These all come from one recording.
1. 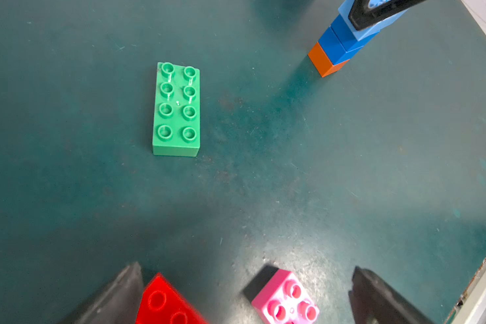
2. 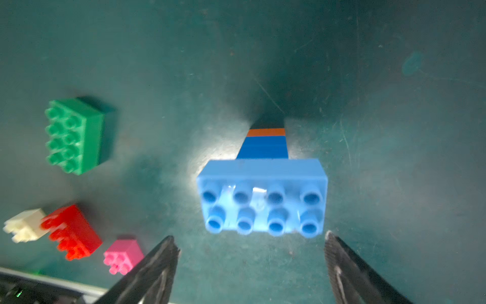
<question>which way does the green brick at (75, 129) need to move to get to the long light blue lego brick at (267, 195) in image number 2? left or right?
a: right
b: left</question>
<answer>a: right</answer>
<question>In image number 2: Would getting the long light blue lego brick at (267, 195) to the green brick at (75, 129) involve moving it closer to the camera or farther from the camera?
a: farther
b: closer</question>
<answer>a: farther</answer>
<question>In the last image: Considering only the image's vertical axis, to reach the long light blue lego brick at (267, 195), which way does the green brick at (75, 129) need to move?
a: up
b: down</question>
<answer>b: down</answer>
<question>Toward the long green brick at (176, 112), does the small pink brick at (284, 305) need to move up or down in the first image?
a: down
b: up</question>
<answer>b: up</answer>
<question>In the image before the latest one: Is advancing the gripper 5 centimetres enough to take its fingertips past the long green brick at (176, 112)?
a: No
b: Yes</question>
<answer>a: No</answer>
